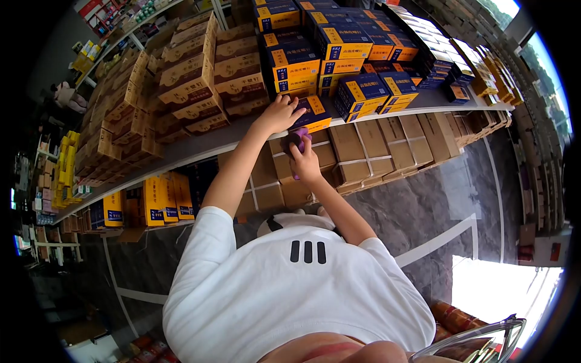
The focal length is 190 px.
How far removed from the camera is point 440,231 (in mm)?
1557

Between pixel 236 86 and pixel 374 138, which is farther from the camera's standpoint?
pixel 374 138

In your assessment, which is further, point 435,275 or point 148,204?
point 435,275

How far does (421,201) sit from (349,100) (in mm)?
1669

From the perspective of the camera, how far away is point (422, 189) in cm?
161.2

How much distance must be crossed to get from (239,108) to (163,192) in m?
0.964

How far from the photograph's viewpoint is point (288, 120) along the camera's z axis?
0.436 m

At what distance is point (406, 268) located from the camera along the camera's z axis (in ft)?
4.923

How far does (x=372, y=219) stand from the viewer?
5.184 ft

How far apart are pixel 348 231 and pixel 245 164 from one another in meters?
0.292

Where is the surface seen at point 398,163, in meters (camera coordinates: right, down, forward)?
(0.514, -0.085, 0.815)

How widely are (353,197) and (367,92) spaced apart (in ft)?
4.025

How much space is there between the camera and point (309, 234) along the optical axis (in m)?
0.356

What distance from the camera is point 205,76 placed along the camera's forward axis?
1.172 feet

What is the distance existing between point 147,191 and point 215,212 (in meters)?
0.917

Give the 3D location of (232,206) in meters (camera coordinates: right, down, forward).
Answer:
(-0.135, 0.057, 0.393)

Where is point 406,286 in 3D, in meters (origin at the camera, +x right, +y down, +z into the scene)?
(0.187, 0.176, 0.231)

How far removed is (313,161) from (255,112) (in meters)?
0.281

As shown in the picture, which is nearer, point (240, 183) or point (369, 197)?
point (240, 183)

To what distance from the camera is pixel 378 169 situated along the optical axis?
2.639 feet

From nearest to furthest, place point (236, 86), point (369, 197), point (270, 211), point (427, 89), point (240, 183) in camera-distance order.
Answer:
point (240, 183), point (236, 86), point (427, 89), point (270, 211), point (369, 197)

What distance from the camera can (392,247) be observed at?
152.7 centimetres

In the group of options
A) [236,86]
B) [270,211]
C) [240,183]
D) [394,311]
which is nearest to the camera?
[394,311]
